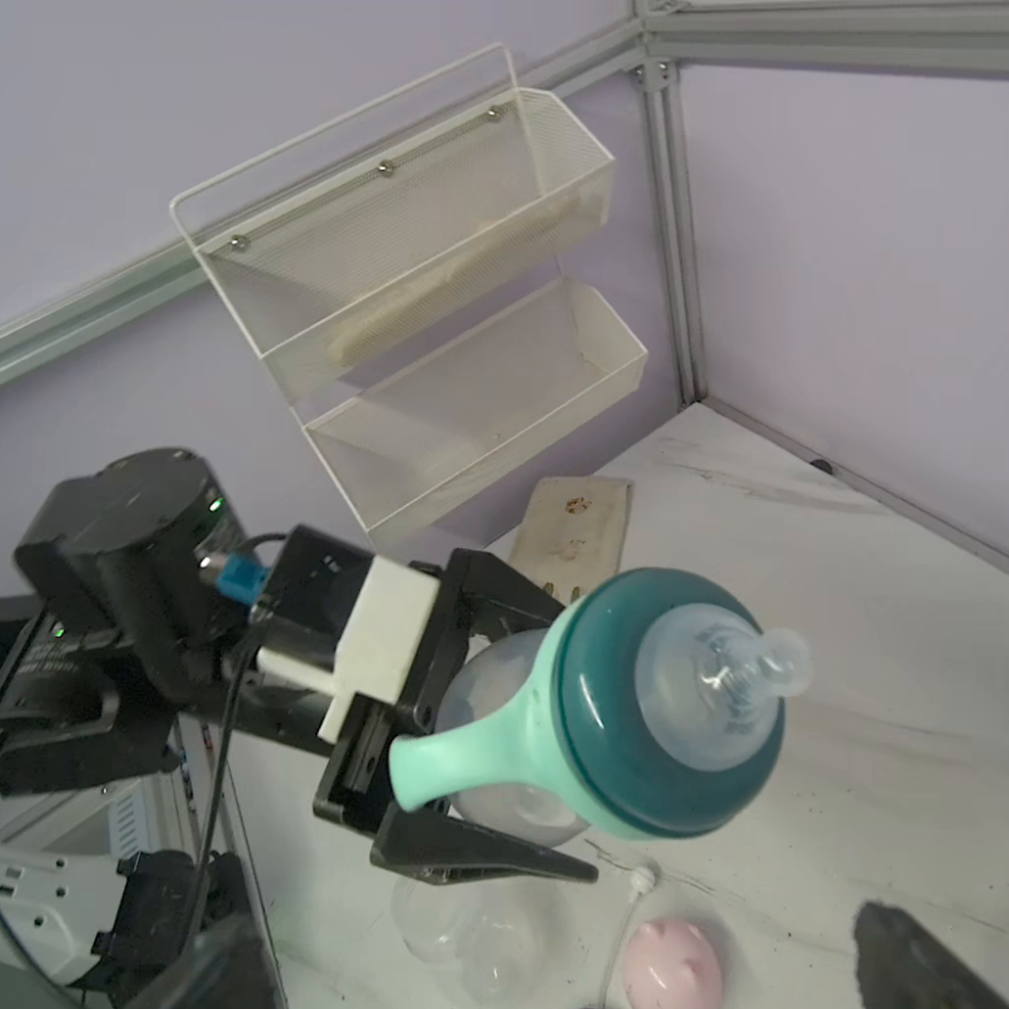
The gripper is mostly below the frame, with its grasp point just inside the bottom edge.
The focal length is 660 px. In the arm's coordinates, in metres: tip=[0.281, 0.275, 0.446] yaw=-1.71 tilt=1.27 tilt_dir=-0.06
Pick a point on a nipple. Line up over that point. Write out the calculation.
Nipple: pixel (754, 666)
Where the gripper would land: below the picture
Error right in the picture ~ 0.039 m
Error up in the picture ~ 0.065 m
Picture right, in the arm's axes = (cos(yaw), sin(yaw)) = (cos(-1.71), sin(-1.71)) = (-0.139, -0.990)
Picture up, in the arm's axes = (-sin(yaw), cos(yaw)) = (0.990, -0.139)
Move = error right * picture right + error up * picture up = 0.039 * (-0.139, -0.990) + 0.065 * (0.990, -0.139) = (0.059, -0.048) m
Goal = tip + move = (0.281, 0.275) + (0.059, -0.048) = (0.340, 0.227) m
Length of the move = sqrt(0.059**2 + (-0.048)**2) = 0.076 m
Lined up before the move (within 0.02 m)? 0.076 >= 0.02, so no
